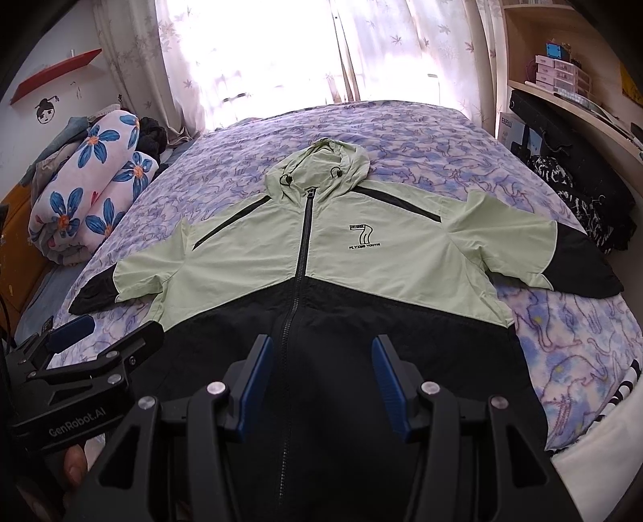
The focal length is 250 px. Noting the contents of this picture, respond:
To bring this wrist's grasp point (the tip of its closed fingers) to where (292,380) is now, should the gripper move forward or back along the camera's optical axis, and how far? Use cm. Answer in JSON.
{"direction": "forward", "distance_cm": 10.4}

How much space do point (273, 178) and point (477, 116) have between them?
113.4 cm

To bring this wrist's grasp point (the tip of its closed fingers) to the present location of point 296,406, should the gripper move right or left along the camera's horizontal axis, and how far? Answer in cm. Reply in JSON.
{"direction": "left", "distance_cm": 2.7}

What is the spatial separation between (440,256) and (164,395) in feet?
1.39

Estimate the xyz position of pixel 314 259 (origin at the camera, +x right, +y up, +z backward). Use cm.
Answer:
(-1.2, 2.7, -38.3)

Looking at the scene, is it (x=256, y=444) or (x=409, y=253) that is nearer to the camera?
(x=256, y=444)

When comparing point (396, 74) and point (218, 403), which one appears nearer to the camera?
point (218, 403)

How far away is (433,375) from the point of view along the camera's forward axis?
0.719ft

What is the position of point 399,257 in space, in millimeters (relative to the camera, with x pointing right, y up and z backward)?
(115, 29, -356)

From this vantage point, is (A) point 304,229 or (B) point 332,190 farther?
(B) point 332,190

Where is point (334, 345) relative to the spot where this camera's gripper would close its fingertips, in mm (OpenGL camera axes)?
(12, -38, -129)

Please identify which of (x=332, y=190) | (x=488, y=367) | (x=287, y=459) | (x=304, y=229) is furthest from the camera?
(x=332, y=190)

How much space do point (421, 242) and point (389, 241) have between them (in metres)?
0.05

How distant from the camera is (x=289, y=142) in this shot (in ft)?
2.44

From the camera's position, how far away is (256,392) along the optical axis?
8.5cm

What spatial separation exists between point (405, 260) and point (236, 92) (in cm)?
146.3

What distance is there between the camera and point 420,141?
62.5 centimetres

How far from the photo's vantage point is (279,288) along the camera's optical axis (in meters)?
0.35

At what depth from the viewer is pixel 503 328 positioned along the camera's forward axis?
0.23 meters

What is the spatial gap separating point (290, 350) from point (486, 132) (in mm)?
942

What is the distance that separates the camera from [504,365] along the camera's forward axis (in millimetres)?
201

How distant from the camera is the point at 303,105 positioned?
1.18 metres

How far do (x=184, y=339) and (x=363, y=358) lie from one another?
24.2 centimetres

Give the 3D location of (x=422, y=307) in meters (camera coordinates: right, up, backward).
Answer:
(0.120, -0.037, -0.275)

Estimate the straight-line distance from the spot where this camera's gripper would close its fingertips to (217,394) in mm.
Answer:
69

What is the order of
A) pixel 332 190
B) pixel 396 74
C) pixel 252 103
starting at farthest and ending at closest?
pixel 252 103
pixel 396 74
pixel 332 190

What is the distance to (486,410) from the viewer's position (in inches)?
2.40
